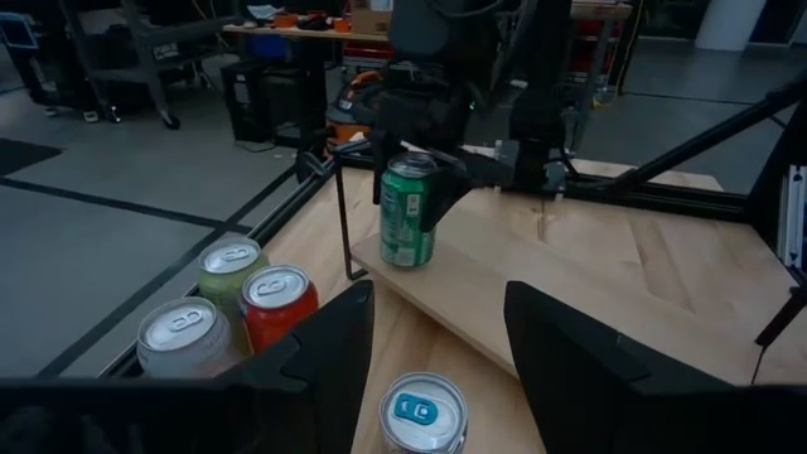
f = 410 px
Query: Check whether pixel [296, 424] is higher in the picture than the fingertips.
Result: no
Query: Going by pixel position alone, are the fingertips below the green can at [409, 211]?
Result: yes
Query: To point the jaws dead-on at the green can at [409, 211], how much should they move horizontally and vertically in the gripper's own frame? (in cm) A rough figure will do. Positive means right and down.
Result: -1, 7
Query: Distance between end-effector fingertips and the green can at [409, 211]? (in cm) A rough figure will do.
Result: 32
